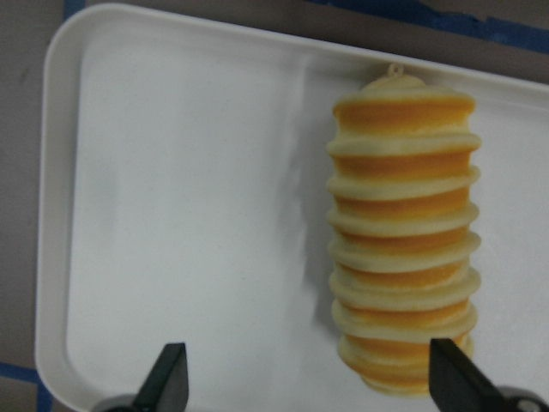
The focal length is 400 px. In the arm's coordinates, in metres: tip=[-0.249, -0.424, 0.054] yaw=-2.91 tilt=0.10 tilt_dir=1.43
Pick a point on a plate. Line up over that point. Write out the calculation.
Plate: at (190, 126)
Where the gripper would land: (302, 289)
Gap right in the picture ≈ -0.055 m
Gap up in the picture ≈ 0.089 m
Picture right, in the arm's axes = (cos(yaw), sin(yaw)) = (cos(-2.91), sin(-2.91)) = (-0.973, -0.230)
Picture up, in the arm's axes = (-sin(yaw), cos(yaw)) = (0.230, -0.973)
Move = gap right × picture right + gap up × picture up = -0.055 × (-0.973, -0.230) + 0.089 × (0.230, -0.973) = (0.074, -0.074) m
Target = tip + move = (-0.249, -0.424) + (0.074, -0.074) = (-0.175, -0.498) m
Distance to move = √(0.074² + (-0.074)²) = 0.105 m
Lined up before moving (within 0.02 m)? 0.105 ≥ 0.02, so no
